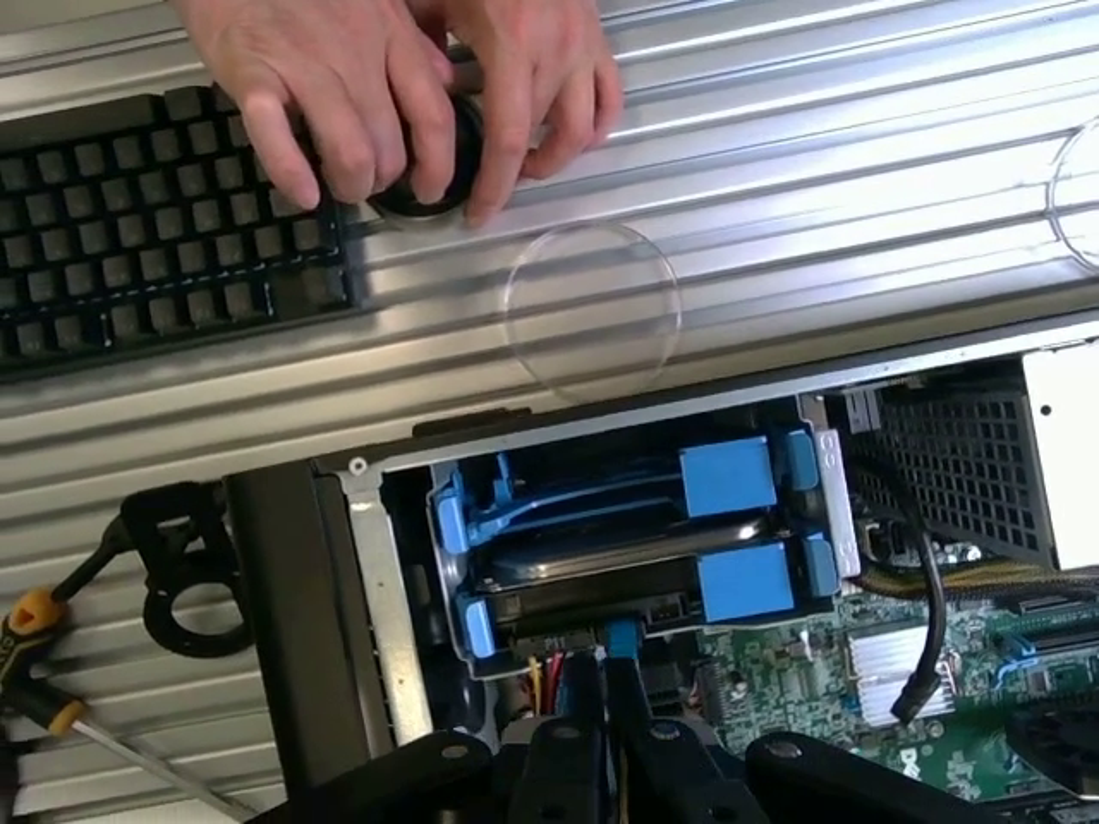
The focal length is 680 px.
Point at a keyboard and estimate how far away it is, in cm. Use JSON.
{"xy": [150, 239], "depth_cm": 33.4}
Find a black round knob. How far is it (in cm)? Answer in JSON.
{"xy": [399, 201], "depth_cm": 33.7}
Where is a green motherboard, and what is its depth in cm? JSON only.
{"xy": [783, 677], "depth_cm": 34.2}
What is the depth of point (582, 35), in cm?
28.8
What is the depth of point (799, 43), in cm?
36.2
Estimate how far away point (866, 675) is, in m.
0.334
